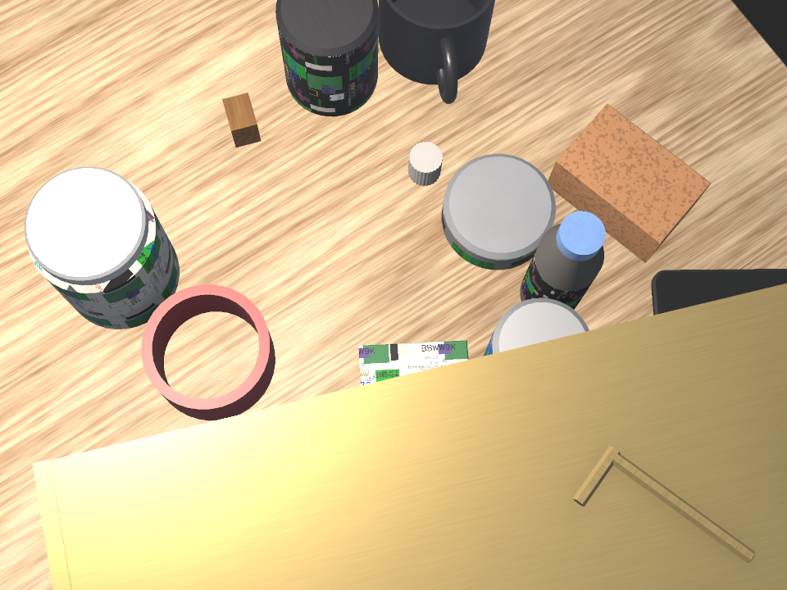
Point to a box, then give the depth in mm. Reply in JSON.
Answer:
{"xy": [627, 182], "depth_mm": 854}

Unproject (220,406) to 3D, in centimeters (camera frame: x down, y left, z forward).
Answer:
(7.8, 12.1, 80.5)

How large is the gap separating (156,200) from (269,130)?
0.344 ft

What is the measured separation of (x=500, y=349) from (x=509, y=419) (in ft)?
0.725

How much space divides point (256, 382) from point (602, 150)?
0.309 metres

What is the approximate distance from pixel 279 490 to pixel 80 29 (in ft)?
1.829

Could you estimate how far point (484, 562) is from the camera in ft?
1.663

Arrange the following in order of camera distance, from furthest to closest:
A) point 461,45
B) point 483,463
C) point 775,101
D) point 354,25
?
point 775,101 > point 461,45 > point 354,25 > point 483,463

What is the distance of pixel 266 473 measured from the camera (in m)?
0.516

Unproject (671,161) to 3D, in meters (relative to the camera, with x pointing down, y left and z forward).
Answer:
(-0.100, -0.208, 0.859)

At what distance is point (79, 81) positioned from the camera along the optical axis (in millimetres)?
922

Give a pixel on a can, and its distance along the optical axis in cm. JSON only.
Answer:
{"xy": [329, 52], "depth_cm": 81.4}

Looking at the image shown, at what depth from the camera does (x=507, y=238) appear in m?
0.856

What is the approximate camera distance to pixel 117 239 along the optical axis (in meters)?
0.755

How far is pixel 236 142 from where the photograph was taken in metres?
0.900

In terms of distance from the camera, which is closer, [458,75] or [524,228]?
[524,228]

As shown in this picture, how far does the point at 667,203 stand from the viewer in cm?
85.0

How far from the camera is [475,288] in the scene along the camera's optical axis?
2.893 ft

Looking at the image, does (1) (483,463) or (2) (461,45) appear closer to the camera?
(1) (483,463)
